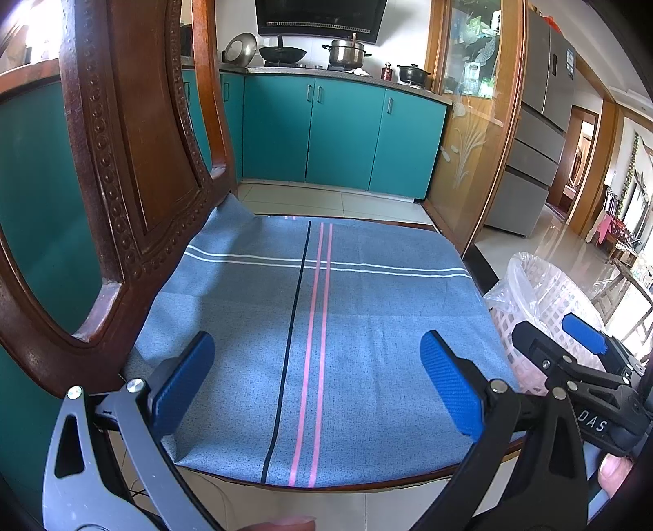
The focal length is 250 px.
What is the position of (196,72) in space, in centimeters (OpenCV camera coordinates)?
(-18.0, -28.6, 26.3)

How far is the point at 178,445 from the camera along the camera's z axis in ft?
0.435

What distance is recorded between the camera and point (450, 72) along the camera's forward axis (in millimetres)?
1150

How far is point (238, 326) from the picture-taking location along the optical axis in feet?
0.829

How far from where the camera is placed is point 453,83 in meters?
1.138

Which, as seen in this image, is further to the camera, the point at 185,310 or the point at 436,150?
the point at 436,150

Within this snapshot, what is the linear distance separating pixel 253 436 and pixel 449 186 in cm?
154.4

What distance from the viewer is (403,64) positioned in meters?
1.385

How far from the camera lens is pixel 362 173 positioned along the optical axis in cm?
153.5

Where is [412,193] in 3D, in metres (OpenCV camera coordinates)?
(0.668, -0.480, 1.604)

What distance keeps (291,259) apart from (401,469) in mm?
287

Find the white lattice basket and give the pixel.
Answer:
(543, 294)

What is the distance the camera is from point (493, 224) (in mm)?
1507

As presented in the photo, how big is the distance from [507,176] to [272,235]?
1.713 m

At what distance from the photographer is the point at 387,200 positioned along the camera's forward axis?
5.310ft

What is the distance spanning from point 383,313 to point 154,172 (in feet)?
0.952

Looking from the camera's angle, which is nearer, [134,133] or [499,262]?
[134,133]

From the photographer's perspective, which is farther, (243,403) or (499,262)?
(499,262)
